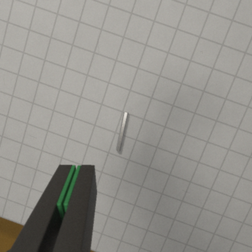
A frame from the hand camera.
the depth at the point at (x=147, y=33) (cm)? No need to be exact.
31 cm
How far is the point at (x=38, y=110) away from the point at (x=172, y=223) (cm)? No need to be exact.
33 cm
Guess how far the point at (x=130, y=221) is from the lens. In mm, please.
357 mm
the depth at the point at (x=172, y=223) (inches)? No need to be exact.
14 in
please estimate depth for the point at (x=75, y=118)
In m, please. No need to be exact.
0.34 m
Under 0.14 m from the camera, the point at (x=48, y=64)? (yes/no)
no
